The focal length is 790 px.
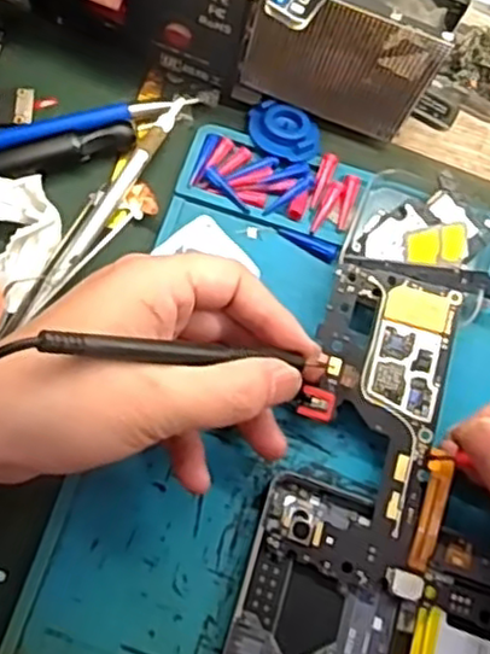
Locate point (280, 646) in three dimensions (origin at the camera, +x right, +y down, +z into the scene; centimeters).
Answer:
(1.2, 11.7, 32.1)

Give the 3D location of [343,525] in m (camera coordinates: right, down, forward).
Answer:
(0.038, 0.076, 0.334)

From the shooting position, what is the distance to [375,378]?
1.105 ft

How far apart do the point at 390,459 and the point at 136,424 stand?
0.371 feet

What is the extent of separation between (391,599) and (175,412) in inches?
4.68

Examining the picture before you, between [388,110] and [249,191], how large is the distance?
0.073m

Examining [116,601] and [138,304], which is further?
[116,601]

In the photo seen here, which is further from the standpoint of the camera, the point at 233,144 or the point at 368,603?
the point at 233,144

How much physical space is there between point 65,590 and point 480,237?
8.93 inches

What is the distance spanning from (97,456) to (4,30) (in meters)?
0.233

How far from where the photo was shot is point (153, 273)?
28.6 centimetres

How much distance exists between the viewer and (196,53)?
13.97 inches

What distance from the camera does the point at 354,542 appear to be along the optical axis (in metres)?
0.327

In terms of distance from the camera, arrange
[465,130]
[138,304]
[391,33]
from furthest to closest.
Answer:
[465,130], [391,33], [138,304]

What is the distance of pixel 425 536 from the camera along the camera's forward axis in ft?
1.084

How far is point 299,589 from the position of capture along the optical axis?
327 mm

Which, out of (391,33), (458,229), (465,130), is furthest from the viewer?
(465,130)

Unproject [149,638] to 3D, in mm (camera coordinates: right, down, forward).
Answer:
(-37, 115, 318)

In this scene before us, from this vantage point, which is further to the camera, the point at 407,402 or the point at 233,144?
the point at 233,144

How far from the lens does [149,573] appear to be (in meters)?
0.324

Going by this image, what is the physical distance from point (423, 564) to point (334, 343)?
0.090 m

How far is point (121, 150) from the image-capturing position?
0.366m

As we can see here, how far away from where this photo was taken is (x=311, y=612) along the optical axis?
32.5cm
